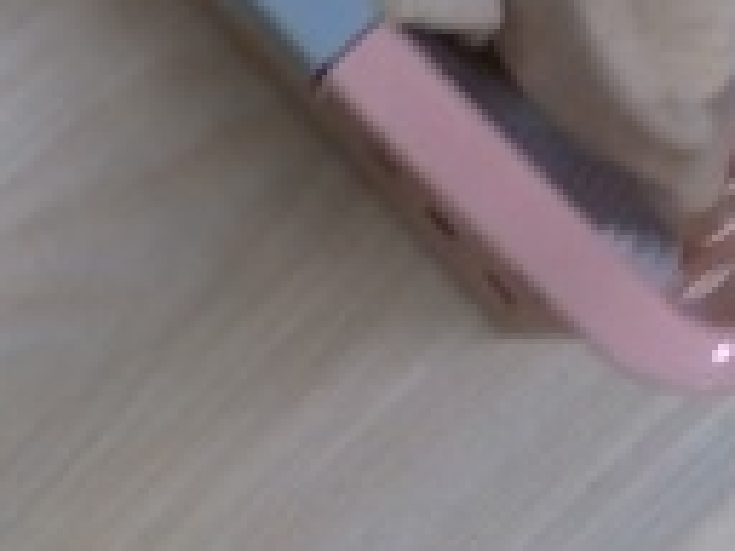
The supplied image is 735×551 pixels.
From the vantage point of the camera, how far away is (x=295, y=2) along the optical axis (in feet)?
0.521

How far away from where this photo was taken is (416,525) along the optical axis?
9.44 inches

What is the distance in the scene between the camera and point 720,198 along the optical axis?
0.756 ft

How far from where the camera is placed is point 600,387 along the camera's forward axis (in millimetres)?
249

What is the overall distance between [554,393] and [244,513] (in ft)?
0.208

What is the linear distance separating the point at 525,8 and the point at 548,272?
0.064m

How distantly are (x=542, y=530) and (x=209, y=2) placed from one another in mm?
118

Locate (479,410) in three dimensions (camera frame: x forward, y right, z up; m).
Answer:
(0.244, 0.020, -0.026)

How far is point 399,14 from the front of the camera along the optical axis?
0.575 ft

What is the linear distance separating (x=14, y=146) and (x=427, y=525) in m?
0.106

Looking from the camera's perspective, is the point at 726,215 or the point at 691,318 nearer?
the point at 691,318

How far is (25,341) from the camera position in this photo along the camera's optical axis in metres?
0.229

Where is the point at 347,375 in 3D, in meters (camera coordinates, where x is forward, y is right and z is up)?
(0.240, -0.005, -0.019)

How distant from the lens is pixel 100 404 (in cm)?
23.0

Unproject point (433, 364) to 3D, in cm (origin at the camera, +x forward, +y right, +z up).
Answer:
(24.4, 1.1, -1.7)

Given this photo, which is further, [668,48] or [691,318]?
[668,48]

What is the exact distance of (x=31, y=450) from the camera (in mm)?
227

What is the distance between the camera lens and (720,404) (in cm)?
25.4

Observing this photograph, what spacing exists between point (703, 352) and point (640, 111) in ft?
0.205

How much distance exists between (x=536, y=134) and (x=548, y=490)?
0.223 ft

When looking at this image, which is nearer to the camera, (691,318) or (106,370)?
(691,318)
